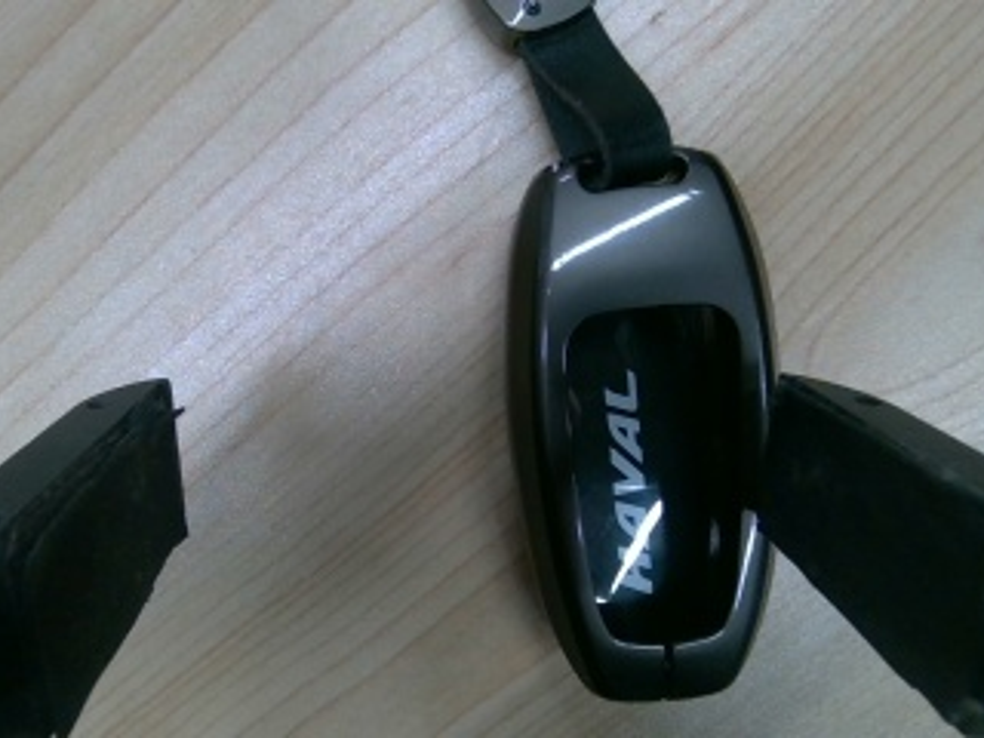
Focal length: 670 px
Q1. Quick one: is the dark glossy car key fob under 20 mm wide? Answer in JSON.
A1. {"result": false}

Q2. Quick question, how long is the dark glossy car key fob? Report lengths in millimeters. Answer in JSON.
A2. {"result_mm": 82}

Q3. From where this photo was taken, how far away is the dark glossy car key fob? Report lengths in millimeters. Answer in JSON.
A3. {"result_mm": 107}

